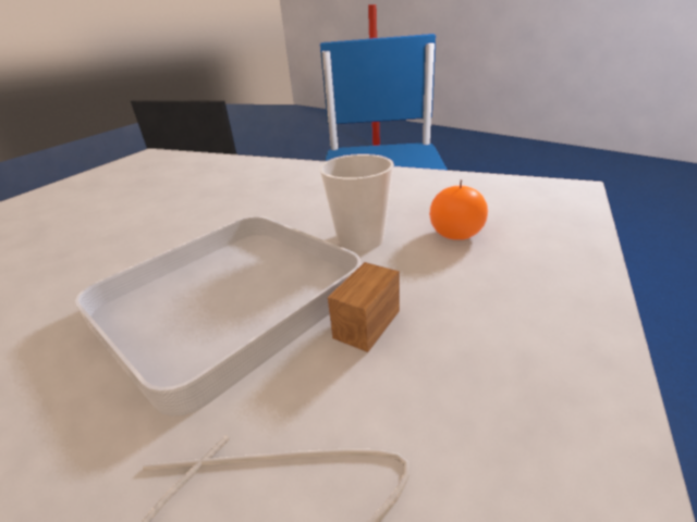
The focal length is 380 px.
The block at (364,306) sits 30.9 centimetres from the camera.
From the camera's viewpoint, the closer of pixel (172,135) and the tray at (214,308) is the tray at (214,308).
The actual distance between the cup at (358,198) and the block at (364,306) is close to 16.0 centimetres.
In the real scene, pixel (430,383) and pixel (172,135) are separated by 271.1 centimetres, point to point.
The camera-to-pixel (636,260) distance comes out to 157.0 centimetres.
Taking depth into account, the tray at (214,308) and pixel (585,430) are 33.3 centimetres apart.
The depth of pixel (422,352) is 32.6 centimetres.
